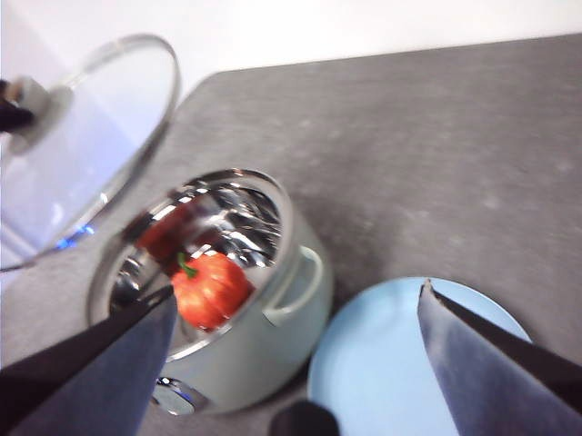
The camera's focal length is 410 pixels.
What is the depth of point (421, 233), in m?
0.480
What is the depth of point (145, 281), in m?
0.475
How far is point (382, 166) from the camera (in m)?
0.581
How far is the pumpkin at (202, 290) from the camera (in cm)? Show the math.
Physical span ≈ 7.3 cm
Edge pixels: (181, 315), (229, 259)
Apparent span = √((229 - 181)² + (315 - 259)²) = 74 px
Depth = focal length × physical span / apparent span = 410 × 7.3 / 74 = 40.4 cm
